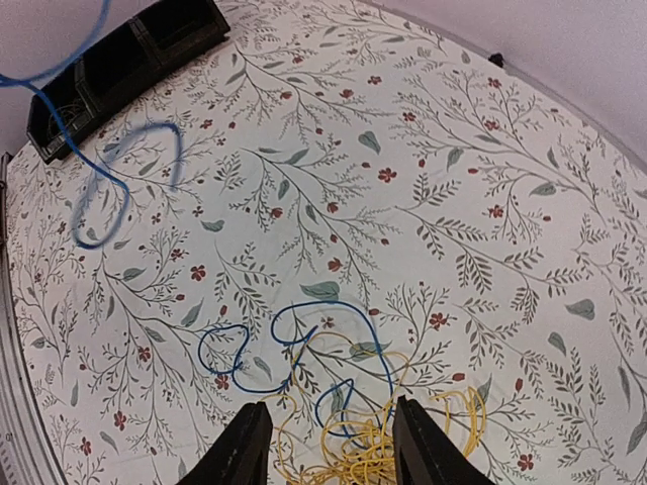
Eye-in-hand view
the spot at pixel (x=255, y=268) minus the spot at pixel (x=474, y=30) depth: -3 in
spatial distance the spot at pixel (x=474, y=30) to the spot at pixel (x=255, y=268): 17 in
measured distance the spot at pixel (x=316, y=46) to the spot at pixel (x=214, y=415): 18 in
